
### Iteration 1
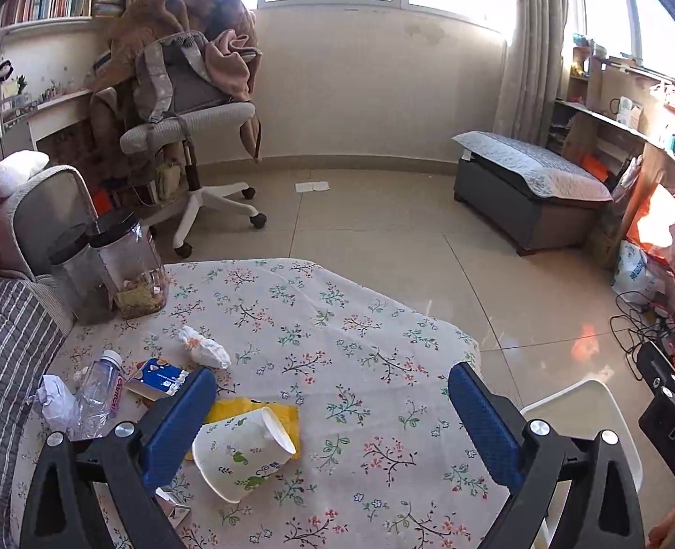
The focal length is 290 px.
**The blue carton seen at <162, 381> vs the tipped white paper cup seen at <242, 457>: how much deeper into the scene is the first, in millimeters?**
In this image, the blue carton seen at <162, 381> is behind the tipped white paper cup seen at <242, 457> by roughly 64 mm.

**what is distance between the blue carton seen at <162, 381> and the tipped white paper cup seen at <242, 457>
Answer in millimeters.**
The distance of the blue carton seen at <162, 381> from the tipped white paper cup seen at <242, 457> is about 135 mm.

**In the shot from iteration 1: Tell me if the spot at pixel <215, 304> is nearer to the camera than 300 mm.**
no


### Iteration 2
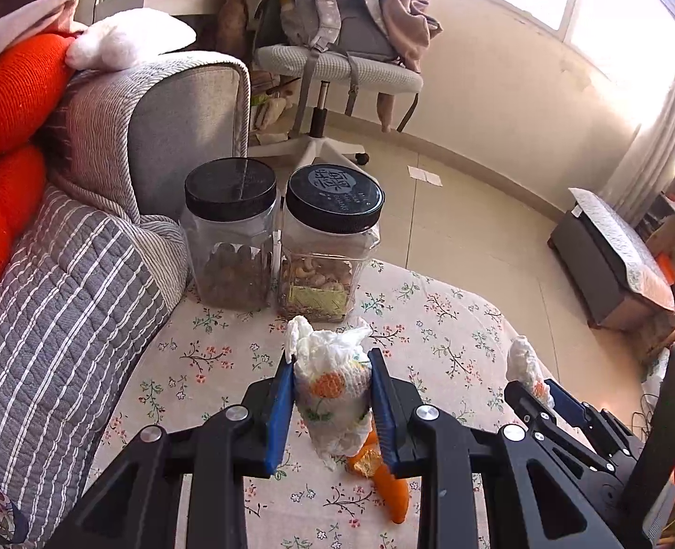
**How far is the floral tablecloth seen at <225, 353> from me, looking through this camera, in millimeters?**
The image puts the floral tablecloth seen at <225, 353> at a depth of 294 mm.

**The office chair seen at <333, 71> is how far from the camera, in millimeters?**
Along the camera's viewing axis, the office chair seen at <333, 71> is 578 mm out.

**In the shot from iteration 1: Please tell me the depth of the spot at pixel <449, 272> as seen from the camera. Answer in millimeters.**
Seen from the camera, the spot at pixel <449, 272> lies at a depth of 913 mm.


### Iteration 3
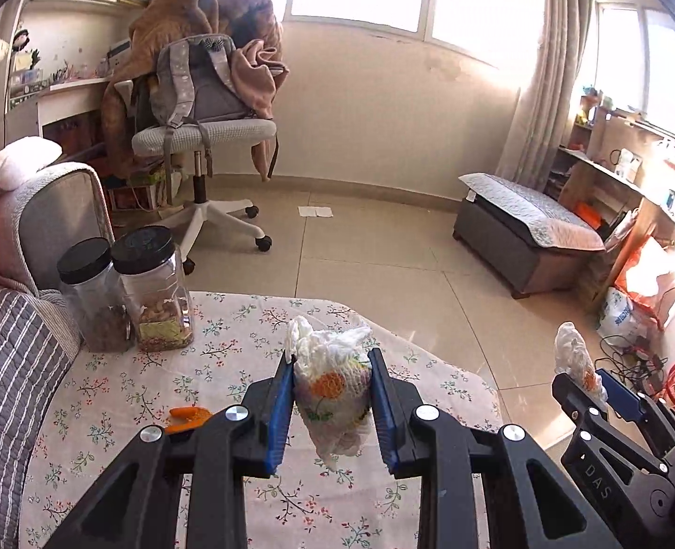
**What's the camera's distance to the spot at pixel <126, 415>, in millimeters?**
The range from the camera to the spot at pixel <126, 415> is 265 mm.

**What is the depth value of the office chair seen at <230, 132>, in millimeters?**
Along the camera's viewing axis, the office chair seen at <230, 132> is 748 mm out.

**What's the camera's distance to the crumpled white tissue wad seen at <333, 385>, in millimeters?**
From the lens, the crumpled white tissue wad seen at <333, 385> is about 100 mm away.

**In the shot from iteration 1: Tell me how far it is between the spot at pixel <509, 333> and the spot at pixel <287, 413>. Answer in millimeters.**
Measured point to point, the spot at pixel <509, 333> and the spot at pixel <287, 413> are 692 mm apart.

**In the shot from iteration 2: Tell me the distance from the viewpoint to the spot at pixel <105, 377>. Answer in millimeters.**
The spot at pixel <105, 377> appears at a camera distance of 202 mm.

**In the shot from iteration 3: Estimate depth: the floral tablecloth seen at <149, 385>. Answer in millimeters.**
The floral tablecloth seen at <149, 385> is at a depth of 310 mm.

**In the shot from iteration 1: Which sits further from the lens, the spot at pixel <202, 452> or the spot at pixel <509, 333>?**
Comparing how far the spot at pixel <509, 333> and the spot at pixel <202, 452> are from the camera, the farther is the spot at pixel <509, 333>.

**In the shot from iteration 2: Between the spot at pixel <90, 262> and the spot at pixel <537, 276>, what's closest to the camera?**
Comparing the spot at pixel <90, 262> and the spot at pixel <537, 276>, the smaller distance from the camera belongs to the spot at pixel <90, 262>.

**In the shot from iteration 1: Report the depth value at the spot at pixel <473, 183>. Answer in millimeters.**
The scene depth at the spot at pixel <473, 183> is 1198 mm.

